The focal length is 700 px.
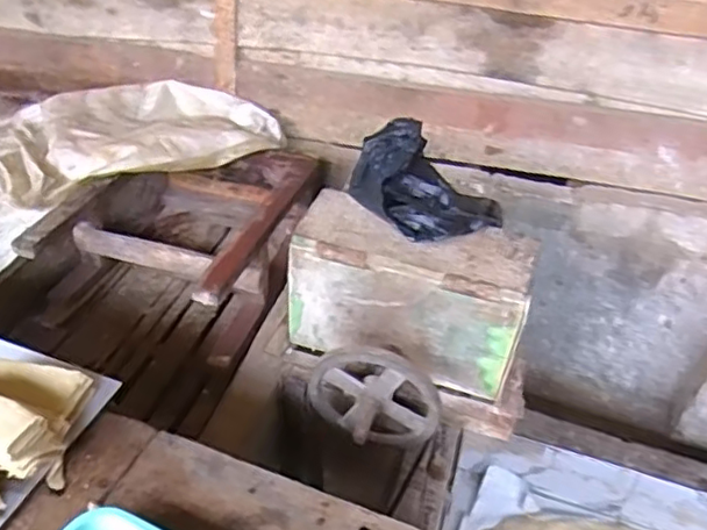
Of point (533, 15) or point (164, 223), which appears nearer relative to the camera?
point (533, 15)

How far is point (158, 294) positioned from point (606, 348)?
1180mm

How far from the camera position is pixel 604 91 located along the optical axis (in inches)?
63.58

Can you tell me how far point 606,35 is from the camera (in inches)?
60.18

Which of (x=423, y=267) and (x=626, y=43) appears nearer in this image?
(x=423, y=267)

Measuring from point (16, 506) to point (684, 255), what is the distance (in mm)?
1544

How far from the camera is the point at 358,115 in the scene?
175.1 centimetres

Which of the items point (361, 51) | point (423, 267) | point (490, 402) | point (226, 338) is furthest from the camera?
point (361, 51)

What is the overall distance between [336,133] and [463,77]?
13.36 inches

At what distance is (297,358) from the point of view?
1167 mm

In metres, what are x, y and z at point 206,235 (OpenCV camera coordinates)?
(-0.372, -0.075, 1.750)

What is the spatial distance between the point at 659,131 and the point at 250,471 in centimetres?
130.1

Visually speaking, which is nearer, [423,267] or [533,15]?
[423,267]

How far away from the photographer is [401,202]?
3.377 ft

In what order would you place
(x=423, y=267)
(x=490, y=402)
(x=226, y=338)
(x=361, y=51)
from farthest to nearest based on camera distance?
(x=361, y=51), (x=226, y=338), (x=490, y=402), (x=423, y=267)

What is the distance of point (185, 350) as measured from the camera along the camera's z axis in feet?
4.866

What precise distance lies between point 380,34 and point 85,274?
0.878 meters

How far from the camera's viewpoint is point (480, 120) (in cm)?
170.1

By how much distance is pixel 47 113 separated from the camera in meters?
1.703

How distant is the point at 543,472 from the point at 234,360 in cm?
80.0

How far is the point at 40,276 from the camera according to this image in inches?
58.79

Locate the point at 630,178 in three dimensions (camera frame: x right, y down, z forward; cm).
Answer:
(66.3, -20.8, 172.0)

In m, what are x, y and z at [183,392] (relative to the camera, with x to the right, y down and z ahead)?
(-0.335, 0.250, 1.358)
